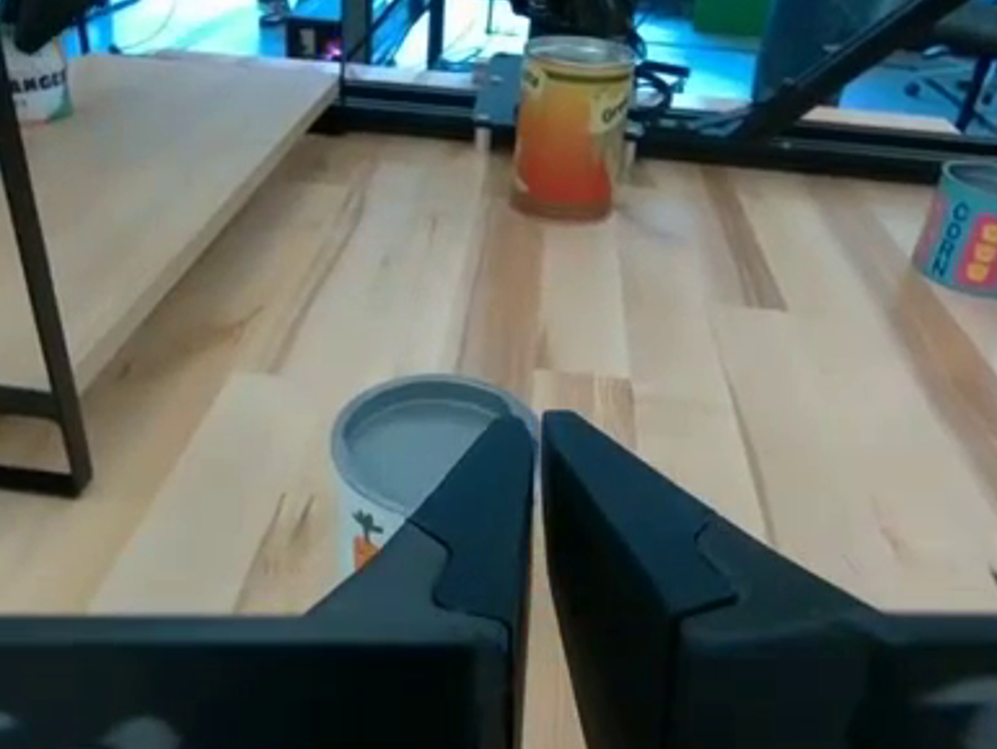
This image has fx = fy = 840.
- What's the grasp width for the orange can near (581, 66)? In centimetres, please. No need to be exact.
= 6
